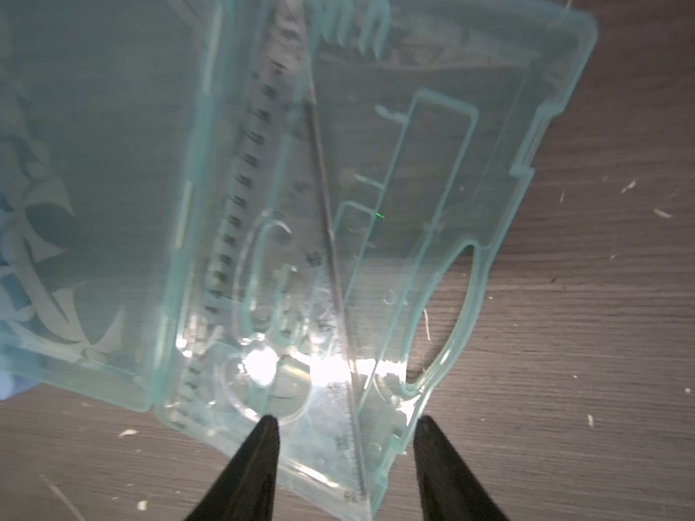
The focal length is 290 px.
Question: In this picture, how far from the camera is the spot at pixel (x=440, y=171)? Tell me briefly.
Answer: Estimated at 13.9 cm.

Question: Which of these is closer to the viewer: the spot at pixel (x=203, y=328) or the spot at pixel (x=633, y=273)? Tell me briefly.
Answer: The spot at pixel (x=633, y=273), I think.

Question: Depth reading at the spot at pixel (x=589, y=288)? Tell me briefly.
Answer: 13.4 cm from the camera.

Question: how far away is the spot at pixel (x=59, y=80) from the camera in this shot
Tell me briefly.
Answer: The spot at pixel (x=59, y=80) sits about 17.5 cm away.

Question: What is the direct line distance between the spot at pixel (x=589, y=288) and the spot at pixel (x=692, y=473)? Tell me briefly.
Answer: I get 10.2 cm.

